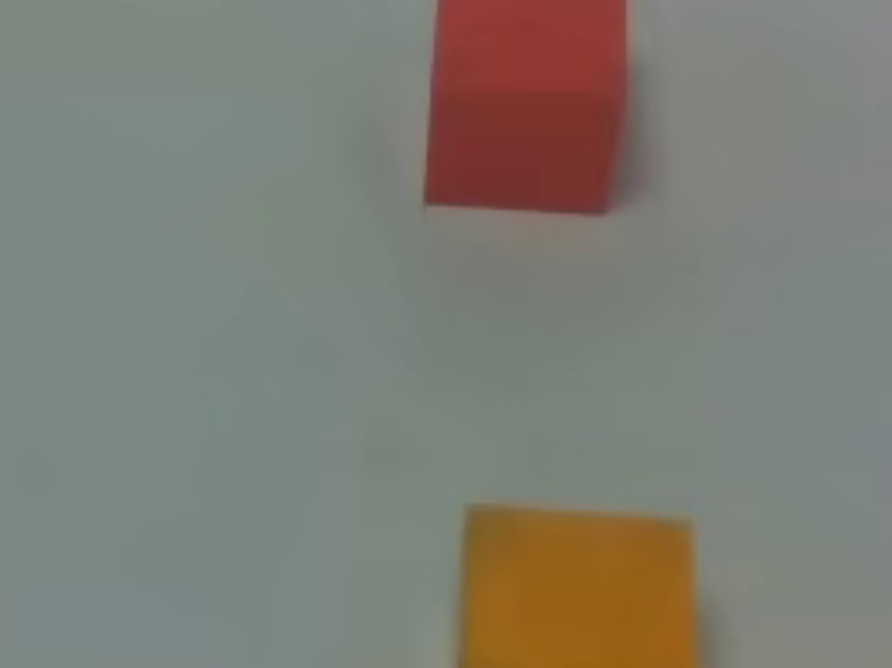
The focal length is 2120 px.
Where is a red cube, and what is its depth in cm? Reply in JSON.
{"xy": [526, 71], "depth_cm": 43.9}
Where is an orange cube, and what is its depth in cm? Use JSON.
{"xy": [578, 659], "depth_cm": 35.7}
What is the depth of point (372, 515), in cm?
41.7
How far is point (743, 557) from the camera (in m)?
0.411
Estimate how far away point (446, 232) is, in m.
0.463
